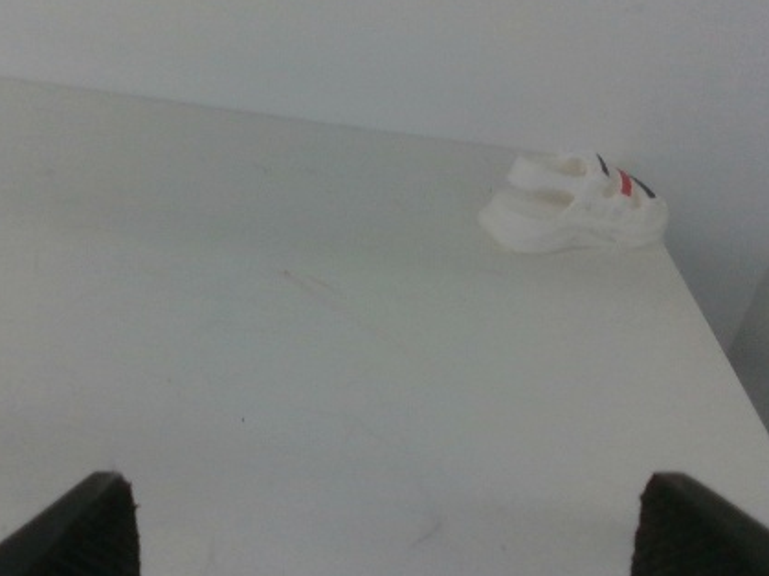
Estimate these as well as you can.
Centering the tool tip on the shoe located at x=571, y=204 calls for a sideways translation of 125 millimetres right.
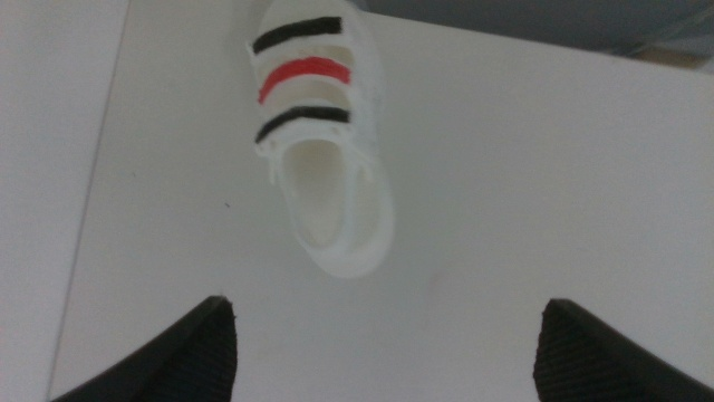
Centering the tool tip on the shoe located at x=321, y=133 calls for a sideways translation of 21 millimetres left.
